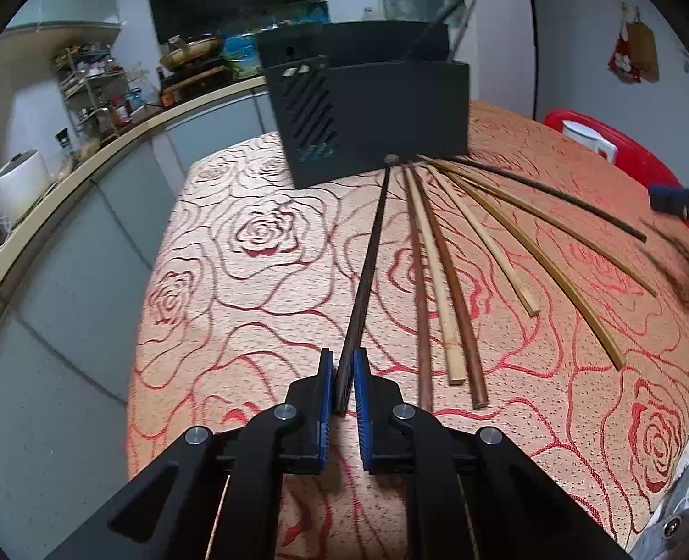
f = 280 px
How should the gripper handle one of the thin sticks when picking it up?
It should close gently around the middle of a single stick so that the stick stays balanced and its neighbours are not disturbed.
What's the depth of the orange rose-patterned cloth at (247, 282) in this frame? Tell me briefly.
Depth: 185 mm.
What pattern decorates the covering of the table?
Red outlined roses and curving lines
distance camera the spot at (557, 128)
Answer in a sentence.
That's 620 mm.
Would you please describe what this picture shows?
A two-fingered gripper is positioned over a table with a patterned covering, where several light and dark sticks fan out in front of a dark container, with a kitchen counter in the background.
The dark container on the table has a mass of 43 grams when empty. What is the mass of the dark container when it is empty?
The dark container has a mass of 43 grams when empty.
